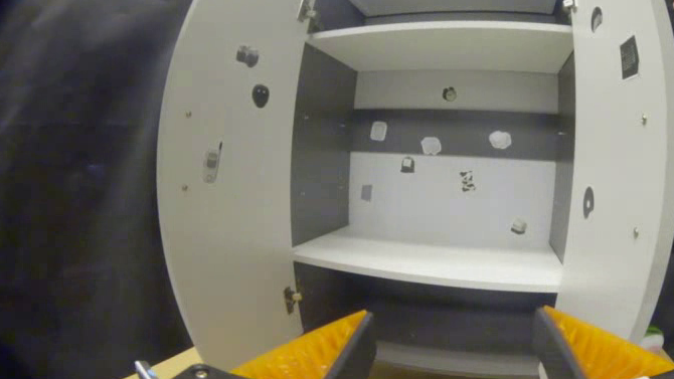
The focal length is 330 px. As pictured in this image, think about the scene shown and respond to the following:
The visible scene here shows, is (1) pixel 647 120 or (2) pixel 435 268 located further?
(2) pixel 435 268

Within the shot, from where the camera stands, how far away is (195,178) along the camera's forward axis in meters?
0.374

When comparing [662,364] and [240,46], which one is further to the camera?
[240,46]

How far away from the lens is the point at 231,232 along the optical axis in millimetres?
440

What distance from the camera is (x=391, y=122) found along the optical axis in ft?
2.461

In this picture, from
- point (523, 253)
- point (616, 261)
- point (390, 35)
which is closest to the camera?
point (616, 261)

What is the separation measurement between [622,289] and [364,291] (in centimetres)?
73.7

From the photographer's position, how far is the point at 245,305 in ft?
1.504

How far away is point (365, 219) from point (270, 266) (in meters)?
0.355

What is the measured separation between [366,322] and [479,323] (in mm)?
668

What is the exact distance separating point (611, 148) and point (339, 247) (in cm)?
53.5

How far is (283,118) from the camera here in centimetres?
52.7

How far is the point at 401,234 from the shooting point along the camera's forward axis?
77.4cm

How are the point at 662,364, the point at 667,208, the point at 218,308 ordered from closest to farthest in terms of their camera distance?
the point at 662,364
the point at 667,208
the point at 218,308

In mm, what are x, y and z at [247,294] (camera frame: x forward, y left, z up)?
(464, 148, -176)

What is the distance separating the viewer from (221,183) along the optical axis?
419 mm

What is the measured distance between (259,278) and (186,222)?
18.1 centimetres

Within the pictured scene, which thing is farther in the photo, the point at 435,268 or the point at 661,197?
the point at 435,268

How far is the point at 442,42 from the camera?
0.504 meters

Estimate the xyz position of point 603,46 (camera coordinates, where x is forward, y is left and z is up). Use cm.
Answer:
(21.9, -26.2, 17.8)

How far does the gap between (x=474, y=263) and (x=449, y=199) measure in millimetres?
208

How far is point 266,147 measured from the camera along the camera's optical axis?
498 millimetres

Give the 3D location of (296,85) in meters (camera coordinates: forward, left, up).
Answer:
(0.544, 0.082, 0.202)
